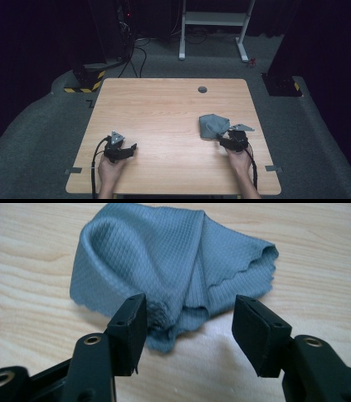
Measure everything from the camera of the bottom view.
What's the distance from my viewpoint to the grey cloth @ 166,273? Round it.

around 11 cm

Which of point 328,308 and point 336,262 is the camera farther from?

point 336,262

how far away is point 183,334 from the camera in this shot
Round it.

around 12 cm

